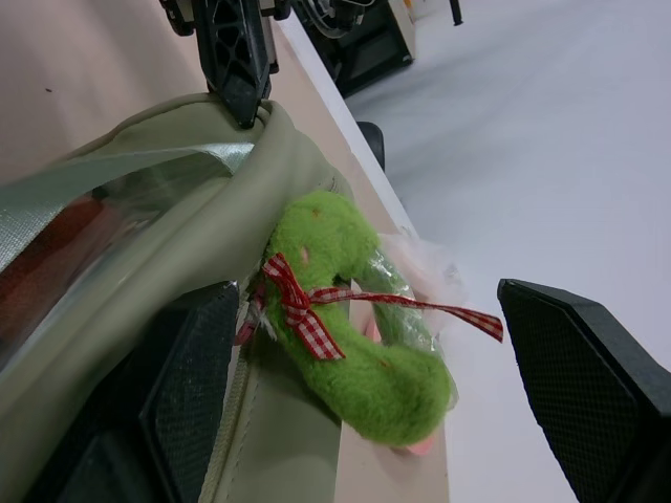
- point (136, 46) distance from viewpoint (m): 0.334
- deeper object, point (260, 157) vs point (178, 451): point (260, 157)
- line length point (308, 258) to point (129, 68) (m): 0.294
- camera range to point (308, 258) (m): 0.114
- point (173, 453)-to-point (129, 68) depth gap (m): 0.256
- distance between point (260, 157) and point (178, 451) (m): 0.084
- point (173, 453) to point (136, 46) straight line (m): 0.363
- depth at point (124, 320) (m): 0.072
